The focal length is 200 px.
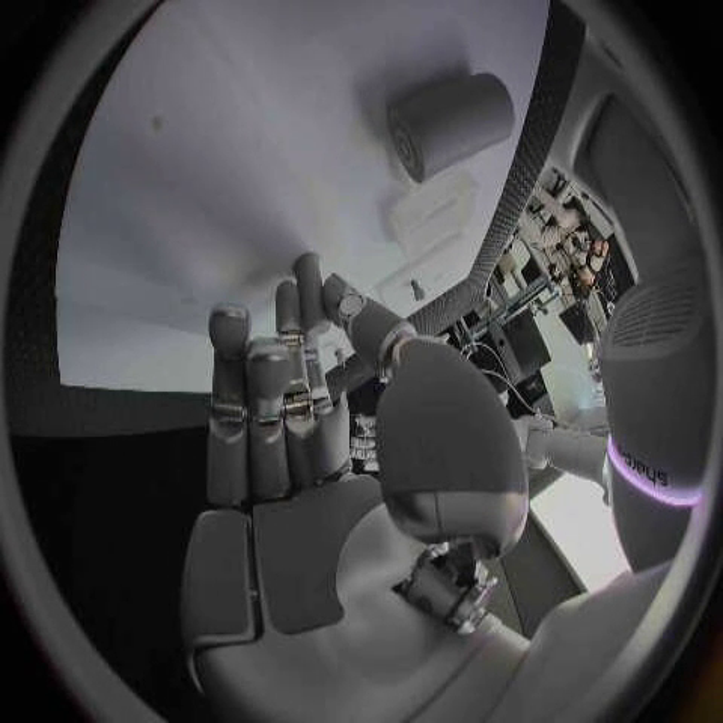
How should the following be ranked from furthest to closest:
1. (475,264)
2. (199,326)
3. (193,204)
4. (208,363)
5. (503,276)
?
1. (503,276)
2. (475,264)
3. (208,363)
4. (199,326)
5. (193,204)

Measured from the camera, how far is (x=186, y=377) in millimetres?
161

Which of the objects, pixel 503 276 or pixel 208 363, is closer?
pixel 208 363

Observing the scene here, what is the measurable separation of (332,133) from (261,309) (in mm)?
109

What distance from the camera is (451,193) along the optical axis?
13.8 centimetres

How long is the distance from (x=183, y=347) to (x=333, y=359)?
24.2 centimetres

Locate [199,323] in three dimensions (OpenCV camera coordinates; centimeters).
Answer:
(-11.0, -2.0, 11.5)

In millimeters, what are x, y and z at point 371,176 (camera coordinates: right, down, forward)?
(9, -88, 103)

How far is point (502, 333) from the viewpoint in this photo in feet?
3.431

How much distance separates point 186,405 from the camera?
21.0 cm

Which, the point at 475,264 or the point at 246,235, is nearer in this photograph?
the point at 246,235

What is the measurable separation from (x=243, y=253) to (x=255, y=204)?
26mm

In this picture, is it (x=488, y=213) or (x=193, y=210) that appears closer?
(x=193, y=210)

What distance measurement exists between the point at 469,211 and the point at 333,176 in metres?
0.156

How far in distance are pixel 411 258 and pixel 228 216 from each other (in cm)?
16.8

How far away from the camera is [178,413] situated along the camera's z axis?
21.6cm

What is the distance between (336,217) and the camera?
116 millimetres

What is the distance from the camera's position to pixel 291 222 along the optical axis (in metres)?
0.100

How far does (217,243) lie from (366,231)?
10.2 centimetres

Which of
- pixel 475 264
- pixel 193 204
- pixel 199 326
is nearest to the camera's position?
pixel 193 204

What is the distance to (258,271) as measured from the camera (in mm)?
113

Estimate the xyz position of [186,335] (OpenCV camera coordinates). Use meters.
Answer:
(-0.125, -0.014, 0.116)

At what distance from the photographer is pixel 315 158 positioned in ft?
0.262
